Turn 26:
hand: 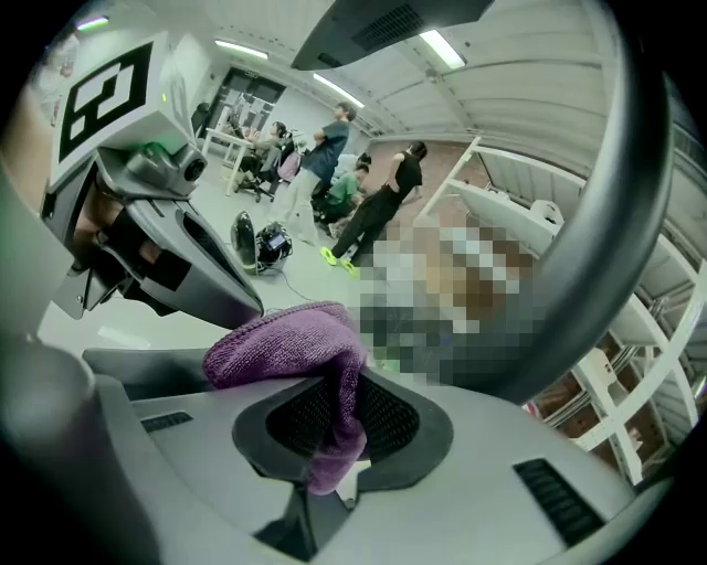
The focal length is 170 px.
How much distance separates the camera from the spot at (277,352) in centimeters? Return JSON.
{"estimate_cm": 8}
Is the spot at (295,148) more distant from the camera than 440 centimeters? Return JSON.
{"estimate": false}
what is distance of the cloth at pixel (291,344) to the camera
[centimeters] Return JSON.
{"estimate_cm": 8}
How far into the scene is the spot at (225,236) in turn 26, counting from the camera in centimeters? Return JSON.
{"estimate_cm": 124}
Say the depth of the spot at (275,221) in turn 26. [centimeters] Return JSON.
{"estimate_cm": 114}
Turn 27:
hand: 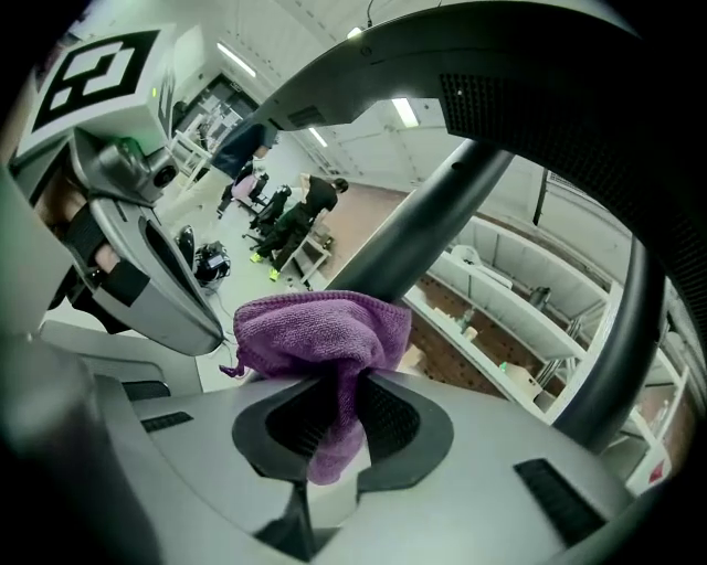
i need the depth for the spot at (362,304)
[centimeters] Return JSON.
{"estimate_cm": 10}
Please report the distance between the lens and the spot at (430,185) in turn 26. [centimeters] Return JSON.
{"estimate_cm": 211}
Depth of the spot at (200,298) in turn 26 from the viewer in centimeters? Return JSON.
{"estimate_cm": 7}
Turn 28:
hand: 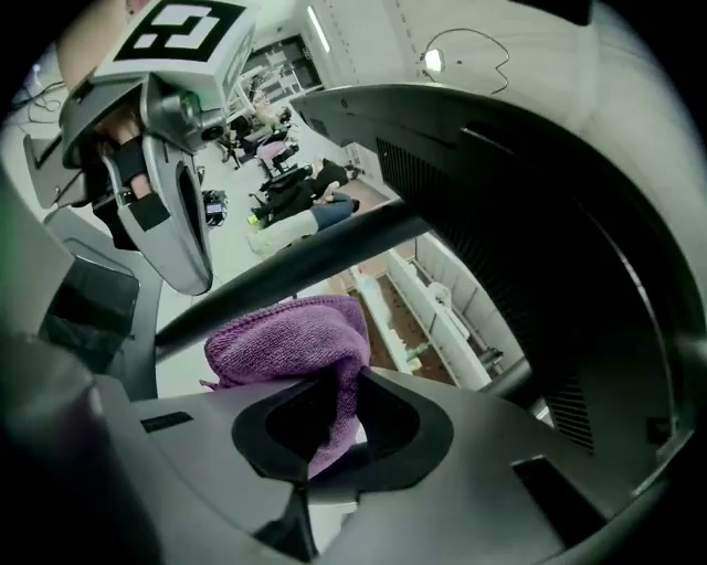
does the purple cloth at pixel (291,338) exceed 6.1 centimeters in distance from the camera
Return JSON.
{"estimate": true}
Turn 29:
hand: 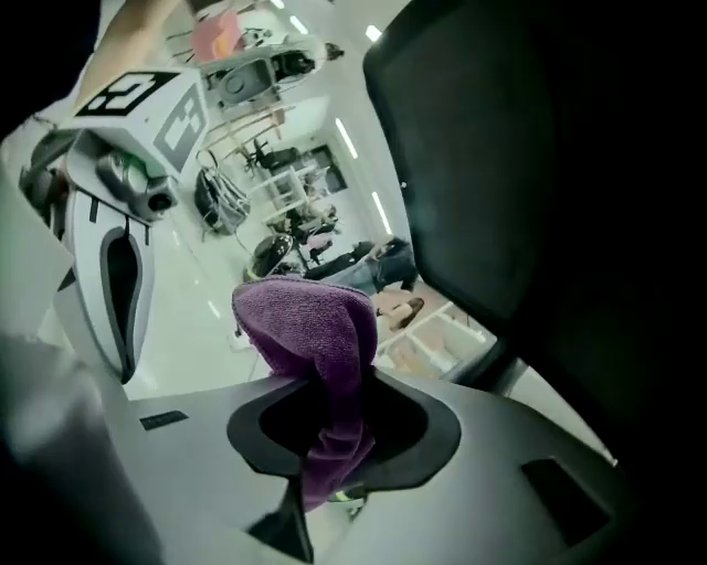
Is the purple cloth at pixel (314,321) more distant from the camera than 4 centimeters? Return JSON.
{"estimate": true}
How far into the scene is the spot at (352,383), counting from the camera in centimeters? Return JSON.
{"estimate_cm": 9}
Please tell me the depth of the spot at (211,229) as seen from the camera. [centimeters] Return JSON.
{"estimate_cm": 81}
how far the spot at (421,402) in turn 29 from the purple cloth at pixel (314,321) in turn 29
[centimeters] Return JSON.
{"estimate_cm": 7}
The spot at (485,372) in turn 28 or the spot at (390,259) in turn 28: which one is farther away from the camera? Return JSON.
{"estimate": "spot at (390,259) in turn 28"}
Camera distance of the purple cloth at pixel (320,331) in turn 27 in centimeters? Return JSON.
{"estimate_cm": 9}
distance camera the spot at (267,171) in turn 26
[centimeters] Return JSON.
{"estimate_cm": 200}
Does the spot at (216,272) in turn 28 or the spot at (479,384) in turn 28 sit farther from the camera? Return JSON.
{"estimate": "spot at (216,272) in turn 28"}
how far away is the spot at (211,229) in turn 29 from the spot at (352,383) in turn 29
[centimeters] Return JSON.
{"estimate_cm": 116}
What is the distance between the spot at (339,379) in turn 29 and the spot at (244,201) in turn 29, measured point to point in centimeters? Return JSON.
{"estimate_cm": 125}
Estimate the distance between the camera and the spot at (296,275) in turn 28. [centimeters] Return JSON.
{"estimate_cm": 16}
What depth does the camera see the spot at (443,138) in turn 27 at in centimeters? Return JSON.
{"estimate_cm": 150}
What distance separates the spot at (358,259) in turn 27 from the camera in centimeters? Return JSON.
{"estimate_cm": 13}
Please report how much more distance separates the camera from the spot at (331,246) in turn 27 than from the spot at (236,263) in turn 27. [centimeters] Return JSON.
{"estimate_cm": 132}
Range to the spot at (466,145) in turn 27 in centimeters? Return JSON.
{"estimate_cm": 11}
